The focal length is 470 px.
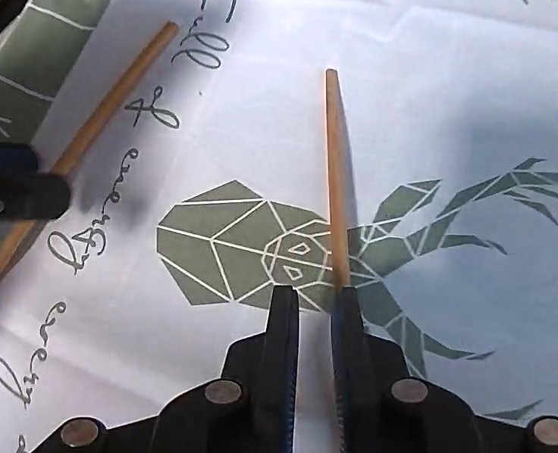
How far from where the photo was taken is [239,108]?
19.1 centimetres

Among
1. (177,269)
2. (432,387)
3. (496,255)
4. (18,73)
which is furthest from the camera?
(18,73)

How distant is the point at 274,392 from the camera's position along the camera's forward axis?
0.083m

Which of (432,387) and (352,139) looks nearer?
(432,387)

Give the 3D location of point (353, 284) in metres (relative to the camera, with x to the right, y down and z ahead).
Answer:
(0.025, 0.020, 0.157)

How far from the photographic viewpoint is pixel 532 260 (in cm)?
14.6

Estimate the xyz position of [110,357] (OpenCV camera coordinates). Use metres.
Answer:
(-0.062, 0.049, 0.159)

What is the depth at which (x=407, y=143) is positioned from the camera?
0.171m

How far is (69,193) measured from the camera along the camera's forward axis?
17.2 cm

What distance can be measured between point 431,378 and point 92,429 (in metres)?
0.107

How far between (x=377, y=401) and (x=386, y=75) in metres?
0.142

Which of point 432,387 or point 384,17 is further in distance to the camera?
point 384,17

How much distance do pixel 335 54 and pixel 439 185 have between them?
0.247 feet

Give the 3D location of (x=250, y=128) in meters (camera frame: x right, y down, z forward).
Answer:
(-0.012, -0.040, 0.187)

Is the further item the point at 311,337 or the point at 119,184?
the point at 119,184

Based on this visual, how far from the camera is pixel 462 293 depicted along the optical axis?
14.8 centimetres

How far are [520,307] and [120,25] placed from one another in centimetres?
23.1

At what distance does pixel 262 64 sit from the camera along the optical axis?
0.197 m

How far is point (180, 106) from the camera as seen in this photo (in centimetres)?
19.8

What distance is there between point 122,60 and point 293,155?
108 mm

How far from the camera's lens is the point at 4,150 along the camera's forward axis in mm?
175

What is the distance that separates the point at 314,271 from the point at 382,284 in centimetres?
2.4

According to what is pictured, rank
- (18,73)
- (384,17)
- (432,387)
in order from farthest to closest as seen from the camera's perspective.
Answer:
(18,73), (384,17), (432,387)
